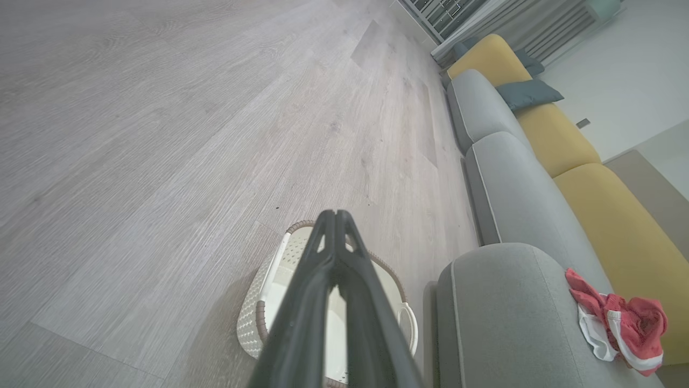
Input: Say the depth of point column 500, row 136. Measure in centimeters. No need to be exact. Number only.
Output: 172
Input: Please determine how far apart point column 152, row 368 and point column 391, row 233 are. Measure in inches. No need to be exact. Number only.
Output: 28
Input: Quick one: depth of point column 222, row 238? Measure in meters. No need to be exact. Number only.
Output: 0.53
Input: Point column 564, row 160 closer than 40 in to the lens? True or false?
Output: false
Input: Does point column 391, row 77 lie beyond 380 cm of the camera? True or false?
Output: false
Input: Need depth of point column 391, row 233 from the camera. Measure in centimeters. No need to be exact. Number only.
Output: 90
